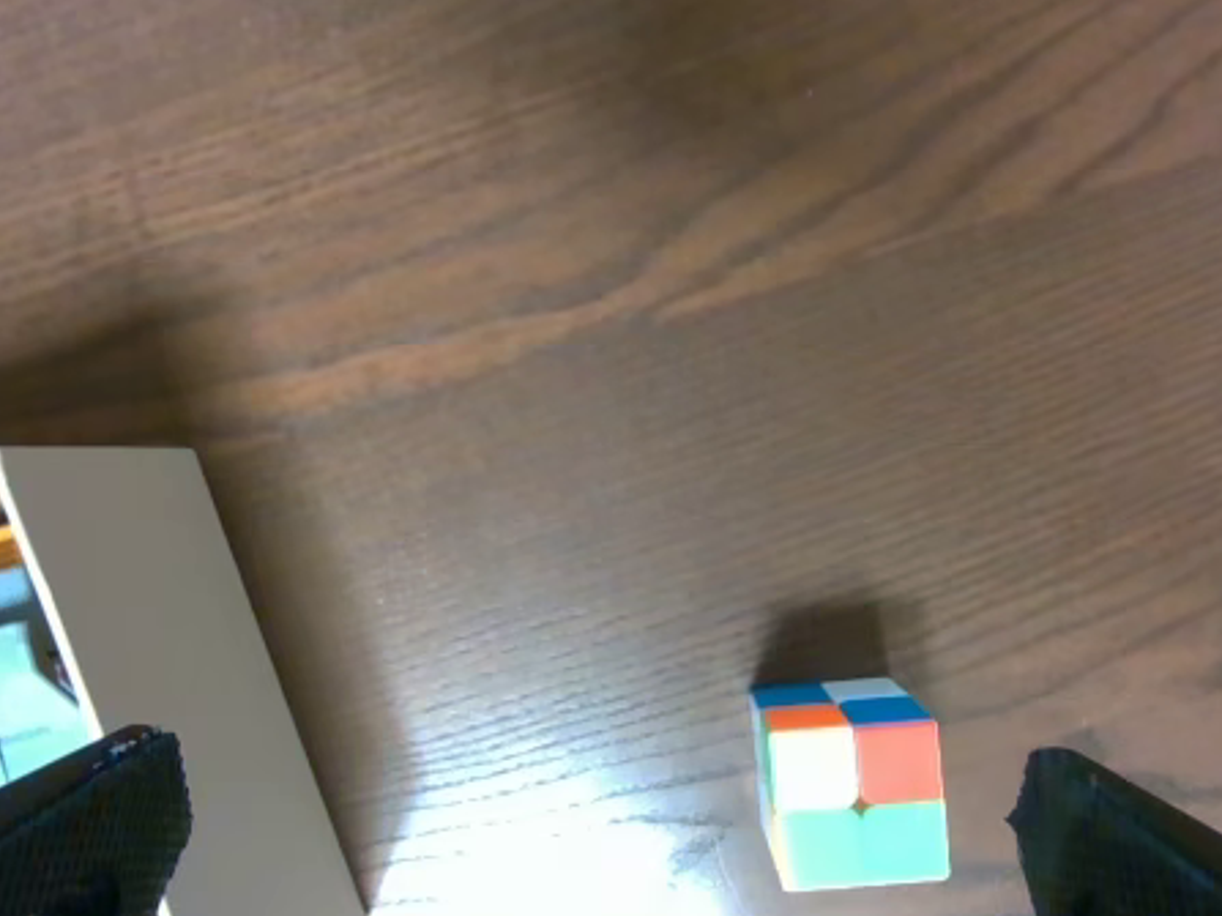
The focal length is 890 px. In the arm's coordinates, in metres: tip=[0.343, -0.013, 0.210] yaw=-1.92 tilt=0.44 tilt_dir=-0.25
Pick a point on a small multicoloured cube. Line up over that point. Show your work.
Small multicoloured cube: pixel (848, 745)
Where the gripper would land: (624, 588)
Error right in the picture ≈ 0.068 m
Error up in the picture ≈ -0.041 m
Picture right, in the arm's axes = (cos(yaw), sin(yaw)) = (cos(-1.92), sin(-1.92)) = (-0.342, -0.940)
Picture up, in the arm's axes = (-sin(yaw), cos(yaw)) = (0.940, -0.342)
Move = error right × picture right + error up × picture up = 0.068 × (-0.342, -0.940) + (-0.041) × (0.940, -0.342) = (-0.062, -0.050) m
Target = tip + move = (0.343, -0.013) + (-0.062, -0.050) = (0.281, -0.063) m
Length of the move = √((-0.062)² + (-0.050)²) = 0.080 m
Lined up before moving (within 0.02 m)? 0.080 ≥ 0.02, so no
